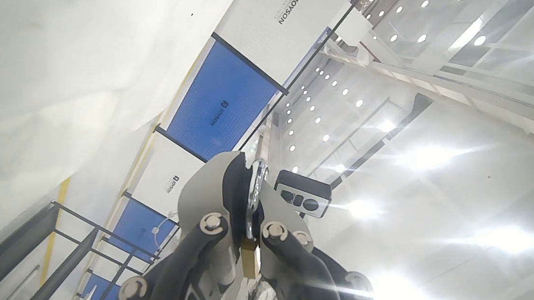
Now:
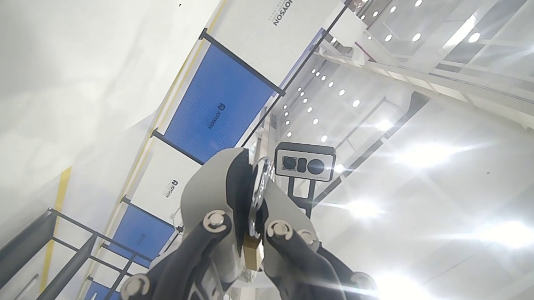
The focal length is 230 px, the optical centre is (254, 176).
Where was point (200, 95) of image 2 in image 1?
[204, 91]
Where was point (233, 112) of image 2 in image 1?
[236, 109]
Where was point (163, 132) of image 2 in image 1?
[165, 128]
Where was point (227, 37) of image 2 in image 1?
[232, 34]
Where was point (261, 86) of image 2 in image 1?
[264, 84]
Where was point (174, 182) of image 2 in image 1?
[175, 177]
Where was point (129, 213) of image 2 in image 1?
[130, 207]
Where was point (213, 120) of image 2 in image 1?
[216, 117]
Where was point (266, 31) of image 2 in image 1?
[271, 29]
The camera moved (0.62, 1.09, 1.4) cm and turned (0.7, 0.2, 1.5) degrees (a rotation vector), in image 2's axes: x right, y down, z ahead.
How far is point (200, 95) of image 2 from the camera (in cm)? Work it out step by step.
Match in image 1: (204, 91)
Lens distortion: small
Without the rotation = (204, 91) rotated by (-0.7, -0.2, -1.5) degrees = (201, 95)
Disparity in x = 201 - 200 = 1 px, too small to triangulate
Depth: about 305.1 cm
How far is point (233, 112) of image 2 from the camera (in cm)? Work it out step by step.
Match in image 1: (236, 109)
Lens distortion: small
Without the rotation = (236, 109) rotated by (-0.7, -0.2, -1.5) degrees = (234, 113)
Disparity in x = 234 - 233 = 1 px, too small to triangulate
Depth: about 312.7 cm
